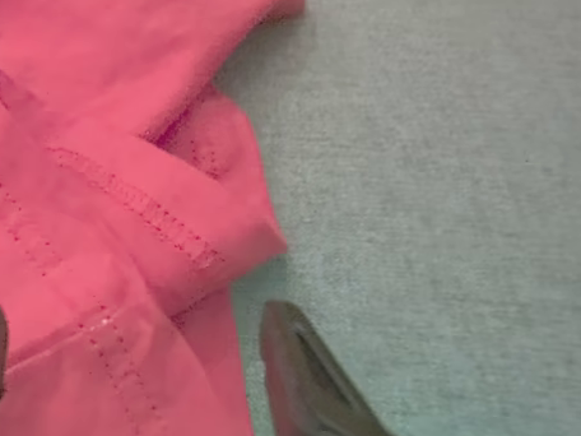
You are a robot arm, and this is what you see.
> How far does the camera sit from the point at column 251, row 312? No need to be exact.
around 0.15 m
> What's the camera depth reading for the point at column 55, row 102? No need to be exact.
around 0.15 m
> How far apart are the point at column 251, row 312 and the point at column 55, row 102 in real space, point to point? No need to be exact.
around 0.07 m
> Kindly provide the distance between the point at column 163, row 375 and the point at column 191, row 159. No need to be exact.
around 0.06 m
> Estimate how far the point at column 320, row 290 lies from the point at column 576, row 360 in the physical scene. No need to be exact.
around 0.06 m
> Taking the point at column 163, row 375 as the reference, how far behind it is the point at column 477, row 4 in depth? No need to be exact.
around 0.12 m
> Estimate the distance from the camera to the point at column 576, row 360. No need to be exact.
around 0.15 m
